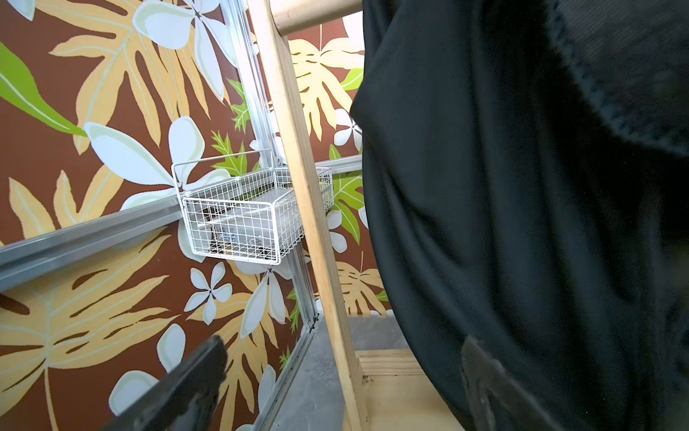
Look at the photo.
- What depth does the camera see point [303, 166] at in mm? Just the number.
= 246
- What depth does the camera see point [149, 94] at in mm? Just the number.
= 346
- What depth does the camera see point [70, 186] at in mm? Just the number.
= 258
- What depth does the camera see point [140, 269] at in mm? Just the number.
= 317
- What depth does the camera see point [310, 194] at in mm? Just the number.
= 255
